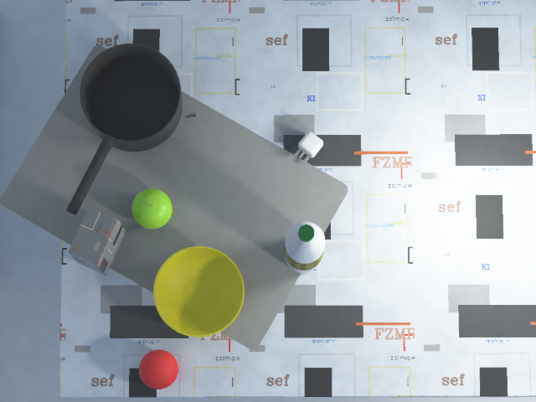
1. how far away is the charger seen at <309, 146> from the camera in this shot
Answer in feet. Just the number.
10.9
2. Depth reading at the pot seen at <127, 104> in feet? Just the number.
11.1
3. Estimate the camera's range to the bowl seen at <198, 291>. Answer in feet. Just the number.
10.9
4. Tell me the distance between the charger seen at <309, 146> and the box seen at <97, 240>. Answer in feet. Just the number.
1.6
